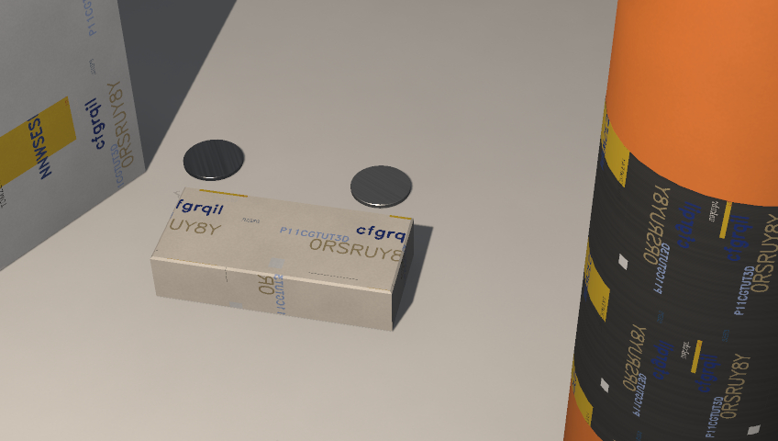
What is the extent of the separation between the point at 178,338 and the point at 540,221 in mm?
152

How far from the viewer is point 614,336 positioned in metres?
0.392

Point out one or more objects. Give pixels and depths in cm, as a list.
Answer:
- box (284, 258): 50.8 cm

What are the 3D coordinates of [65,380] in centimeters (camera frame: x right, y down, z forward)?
(-11.6, 5.7, 49.3)

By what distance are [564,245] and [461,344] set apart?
0.068m

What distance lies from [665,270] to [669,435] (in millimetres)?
63

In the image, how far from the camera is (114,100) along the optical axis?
542 millimetres

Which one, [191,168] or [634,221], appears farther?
[191,168]

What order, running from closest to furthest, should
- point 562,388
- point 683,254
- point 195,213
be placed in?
point 683,254 < point 562,388 < point 195,213

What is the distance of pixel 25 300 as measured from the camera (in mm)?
523

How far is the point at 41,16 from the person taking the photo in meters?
0.493

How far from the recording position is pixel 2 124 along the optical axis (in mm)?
501

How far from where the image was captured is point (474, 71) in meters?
0.628

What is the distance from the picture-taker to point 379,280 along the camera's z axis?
50.0cm

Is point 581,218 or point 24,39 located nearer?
point 24,39

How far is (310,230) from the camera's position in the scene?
20.46 inches

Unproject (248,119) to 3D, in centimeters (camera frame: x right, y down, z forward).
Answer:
(-6.2, -4.4, 60.3)

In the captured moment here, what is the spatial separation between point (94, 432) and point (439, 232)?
0.158 metres
